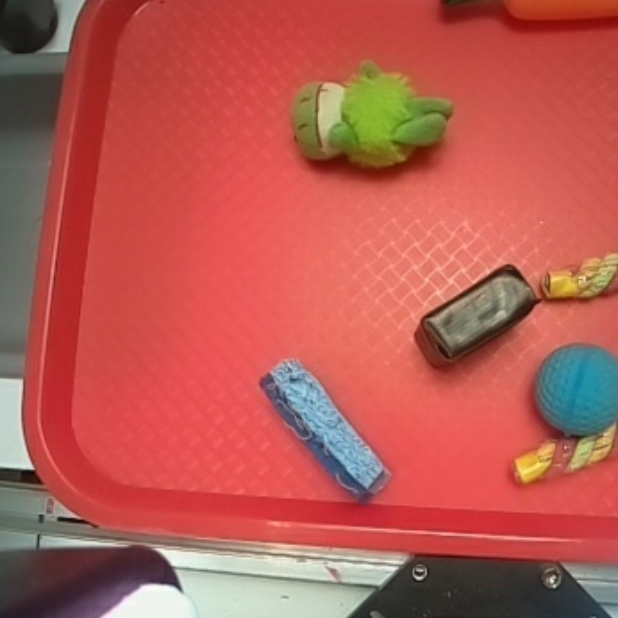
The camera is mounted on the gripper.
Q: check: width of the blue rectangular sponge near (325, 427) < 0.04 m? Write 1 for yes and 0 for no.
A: 1
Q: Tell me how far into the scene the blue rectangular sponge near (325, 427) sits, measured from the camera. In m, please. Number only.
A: 0.260
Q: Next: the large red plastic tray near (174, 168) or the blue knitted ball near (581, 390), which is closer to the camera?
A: blue knitted ball
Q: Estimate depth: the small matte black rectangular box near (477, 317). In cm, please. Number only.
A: 24.5
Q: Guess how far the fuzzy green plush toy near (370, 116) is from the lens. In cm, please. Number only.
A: 26.5
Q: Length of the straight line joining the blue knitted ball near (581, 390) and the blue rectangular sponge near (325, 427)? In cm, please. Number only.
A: 11.1
